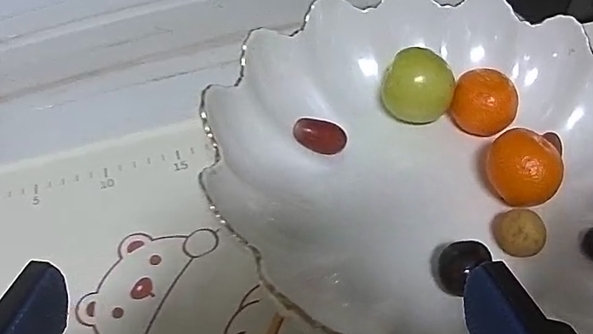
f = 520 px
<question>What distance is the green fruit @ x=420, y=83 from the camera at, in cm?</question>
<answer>31.5</answer>
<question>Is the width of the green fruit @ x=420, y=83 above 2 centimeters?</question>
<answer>yep</answer>
